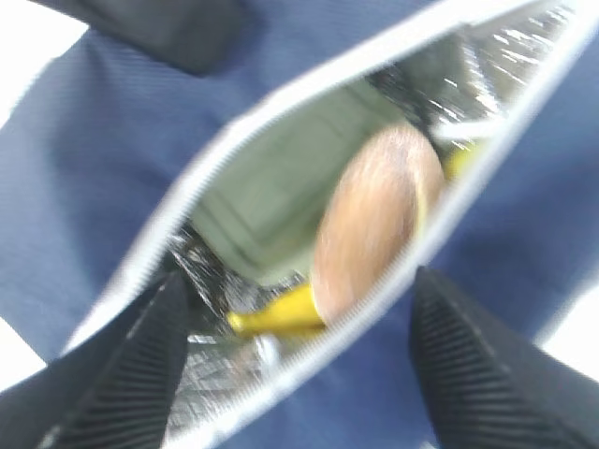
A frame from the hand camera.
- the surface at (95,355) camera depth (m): 0.080
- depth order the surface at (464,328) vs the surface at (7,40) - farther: surface at (7,40)
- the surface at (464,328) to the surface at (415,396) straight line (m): 0.063
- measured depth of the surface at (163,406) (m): 0.101
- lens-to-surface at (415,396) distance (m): 0.142
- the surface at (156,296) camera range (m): 0.102
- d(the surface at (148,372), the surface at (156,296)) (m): 0.017
